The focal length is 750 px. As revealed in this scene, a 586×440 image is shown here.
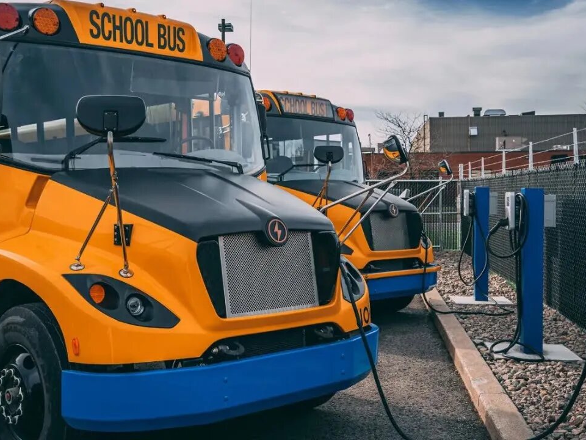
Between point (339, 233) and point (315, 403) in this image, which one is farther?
point (339, 233)

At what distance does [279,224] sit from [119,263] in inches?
33.6

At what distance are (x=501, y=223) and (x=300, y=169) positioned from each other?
312cm

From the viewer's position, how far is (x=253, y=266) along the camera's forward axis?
3.86 m

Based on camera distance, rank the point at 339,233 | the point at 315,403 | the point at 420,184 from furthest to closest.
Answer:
the point at 420,184, the point at 339,233, the point at 315,403

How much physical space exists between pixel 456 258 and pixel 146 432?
1118 cm

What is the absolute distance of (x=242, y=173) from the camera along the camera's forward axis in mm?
4983

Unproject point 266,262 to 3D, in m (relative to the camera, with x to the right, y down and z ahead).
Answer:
(-0.14, 0.22, 3.91)

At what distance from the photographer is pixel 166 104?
4.82m

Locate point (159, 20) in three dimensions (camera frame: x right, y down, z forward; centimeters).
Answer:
(-90, -134, 501)

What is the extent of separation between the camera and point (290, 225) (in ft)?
13.3

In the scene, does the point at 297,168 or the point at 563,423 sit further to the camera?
the point at 297,168

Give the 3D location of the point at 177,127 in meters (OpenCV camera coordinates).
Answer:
(-0.75, -0.60, 4.81)

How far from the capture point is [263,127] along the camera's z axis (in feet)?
19.0

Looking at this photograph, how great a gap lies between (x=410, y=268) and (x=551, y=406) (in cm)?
375

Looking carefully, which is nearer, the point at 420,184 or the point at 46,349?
the point at 46,349

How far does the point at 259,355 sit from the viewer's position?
3774 millimetres

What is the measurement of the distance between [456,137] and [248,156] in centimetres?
6005

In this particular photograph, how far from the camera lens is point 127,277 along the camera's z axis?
3620 millimetres

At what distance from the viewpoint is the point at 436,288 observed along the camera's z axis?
10766mm

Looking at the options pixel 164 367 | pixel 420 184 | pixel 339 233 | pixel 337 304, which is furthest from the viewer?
pixel 420 184

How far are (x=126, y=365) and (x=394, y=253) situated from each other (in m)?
5.39

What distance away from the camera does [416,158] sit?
121 feet
